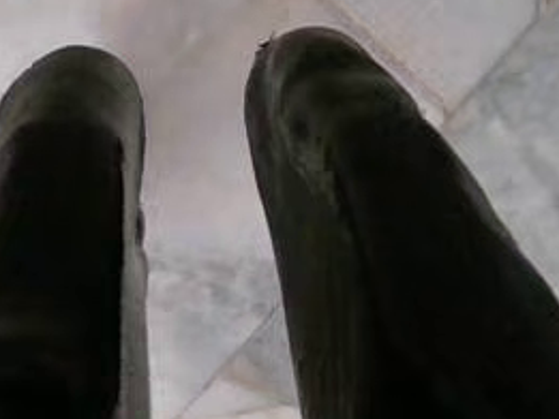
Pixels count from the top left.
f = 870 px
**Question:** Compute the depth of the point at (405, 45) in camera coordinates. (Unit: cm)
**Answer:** 63.9

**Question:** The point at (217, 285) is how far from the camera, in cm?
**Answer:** 65.6

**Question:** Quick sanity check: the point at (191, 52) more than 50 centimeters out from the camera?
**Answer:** Yep

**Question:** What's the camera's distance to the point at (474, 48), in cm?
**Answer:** 64.8

